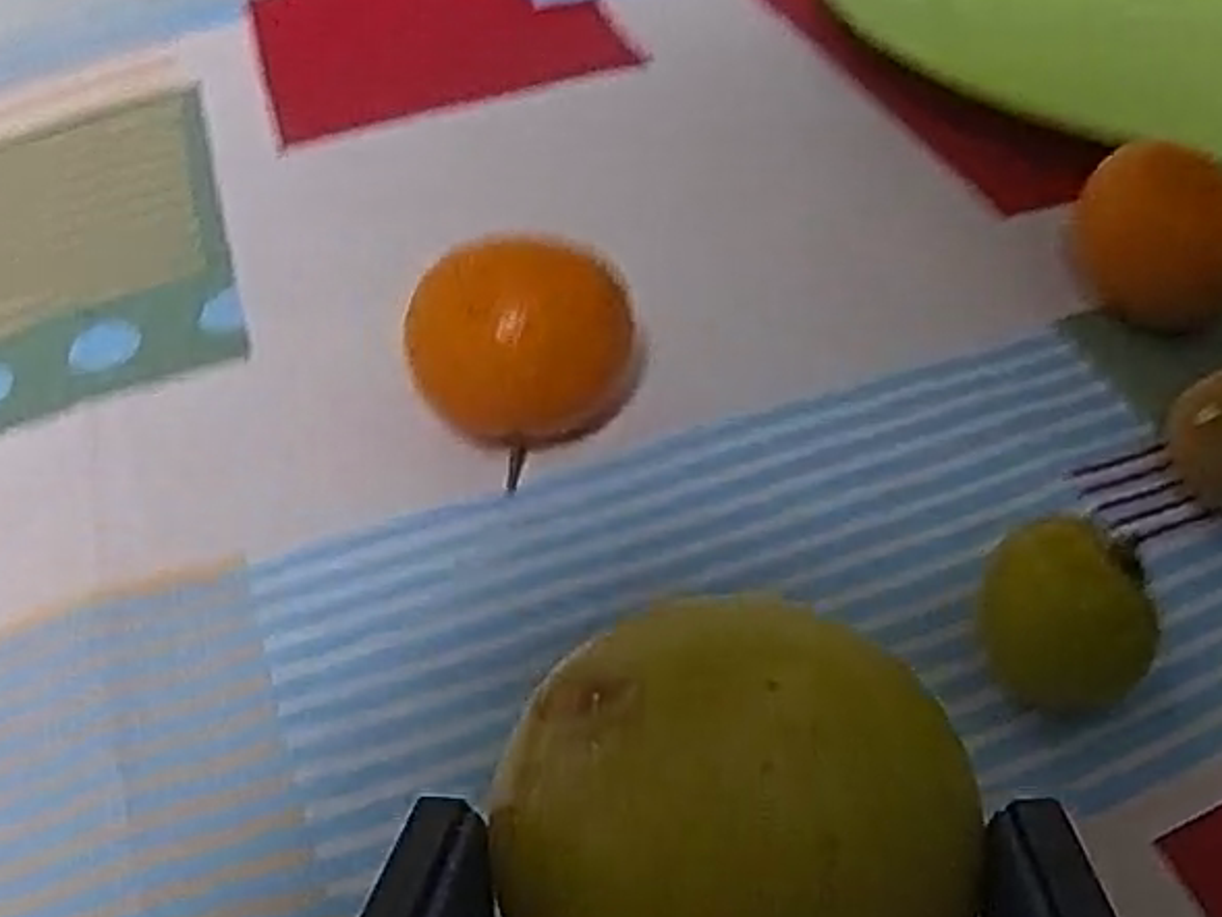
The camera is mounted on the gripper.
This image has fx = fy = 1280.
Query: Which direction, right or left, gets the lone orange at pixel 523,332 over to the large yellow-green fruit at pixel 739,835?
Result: right
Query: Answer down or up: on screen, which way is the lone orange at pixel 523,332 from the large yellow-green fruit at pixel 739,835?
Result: up
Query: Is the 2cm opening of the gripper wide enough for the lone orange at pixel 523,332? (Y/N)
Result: N
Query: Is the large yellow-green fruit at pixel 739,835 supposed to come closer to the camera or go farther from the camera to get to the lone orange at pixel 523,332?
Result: farther
